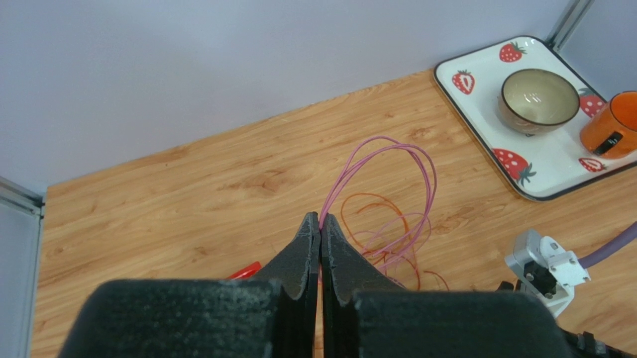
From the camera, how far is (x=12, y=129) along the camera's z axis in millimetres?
515

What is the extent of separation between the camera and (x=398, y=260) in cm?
52.4

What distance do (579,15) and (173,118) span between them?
0.858 m

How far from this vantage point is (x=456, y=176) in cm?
58.6

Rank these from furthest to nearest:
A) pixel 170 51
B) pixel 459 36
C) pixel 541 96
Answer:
pixel 459 36 → pixel 541 96 → pixel 170 51

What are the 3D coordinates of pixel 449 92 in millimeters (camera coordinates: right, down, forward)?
(262, -185, 666)

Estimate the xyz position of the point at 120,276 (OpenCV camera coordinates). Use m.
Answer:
(-0.347, 0.163, 0.549)

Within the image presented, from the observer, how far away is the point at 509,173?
0.573 meters

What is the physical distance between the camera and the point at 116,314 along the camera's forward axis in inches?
1.21

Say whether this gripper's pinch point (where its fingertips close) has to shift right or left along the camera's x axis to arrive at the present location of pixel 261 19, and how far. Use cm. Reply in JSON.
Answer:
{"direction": "left", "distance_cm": 9.4}

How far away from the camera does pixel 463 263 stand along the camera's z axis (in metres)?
0.515

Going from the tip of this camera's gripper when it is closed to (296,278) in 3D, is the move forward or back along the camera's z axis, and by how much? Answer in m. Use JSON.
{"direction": "back", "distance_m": 0.072}

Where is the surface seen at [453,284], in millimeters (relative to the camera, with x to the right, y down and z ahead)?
(203, 160, 501)

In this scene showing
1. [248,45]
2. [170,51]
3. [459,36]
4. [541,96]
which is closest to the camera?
[170,51]

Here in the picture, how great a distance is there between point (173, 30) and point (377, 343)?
21.30 inches

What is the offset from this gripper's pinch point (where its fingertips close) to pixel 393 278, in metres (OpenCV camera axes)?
(0.113, 0.134, 0.364)

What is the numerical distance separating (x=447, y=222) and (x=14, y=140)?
738 millimetres

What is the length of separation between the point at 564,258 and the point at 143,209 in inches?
25.12

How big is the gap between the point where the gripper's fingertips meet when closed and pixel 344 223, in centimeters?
41.7

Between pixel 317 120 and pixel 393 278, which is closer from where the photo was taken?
pixel 393 278

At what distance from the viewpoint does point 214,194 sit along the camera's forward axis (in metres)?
0.610

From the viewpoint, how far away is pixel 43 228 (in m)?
0.605

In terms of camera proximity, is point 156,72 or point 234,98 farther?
point 234,98

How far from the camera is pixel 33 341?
513 millimetres

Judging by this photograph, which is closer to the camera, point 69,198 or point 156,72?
point 156,72

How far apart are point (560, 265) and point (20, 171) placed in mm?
825

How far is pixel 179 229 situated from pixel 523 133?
652 mm
